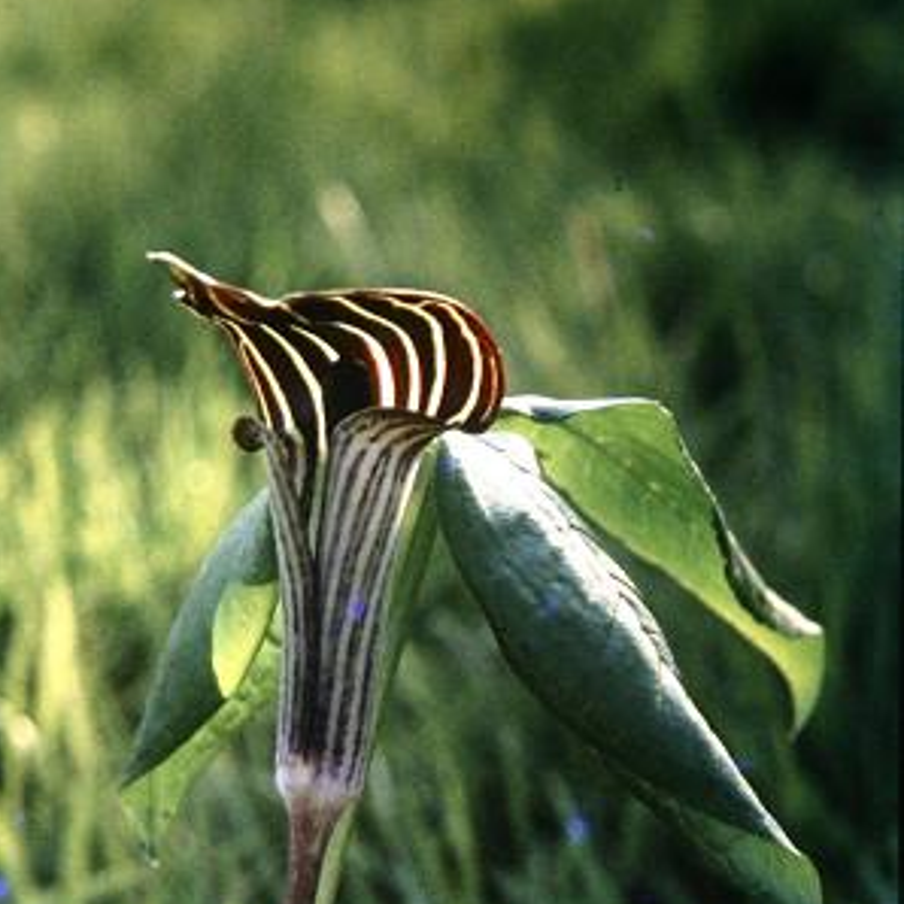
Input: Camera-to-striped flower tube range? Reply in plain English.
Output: Close to 69 cm.
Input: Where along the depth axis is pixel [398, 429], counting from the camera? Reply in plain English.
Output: Around 68 cm.
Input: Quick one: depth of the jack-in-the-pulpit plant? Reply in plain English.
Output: Close to 69 cm.
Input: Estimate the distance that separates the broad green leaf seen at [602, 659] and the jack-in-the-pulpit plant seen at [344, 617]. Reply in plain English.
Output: Best guess: 6 cm.
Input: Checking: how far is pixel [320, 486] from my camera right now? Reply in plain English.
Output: It's 69 cm away.
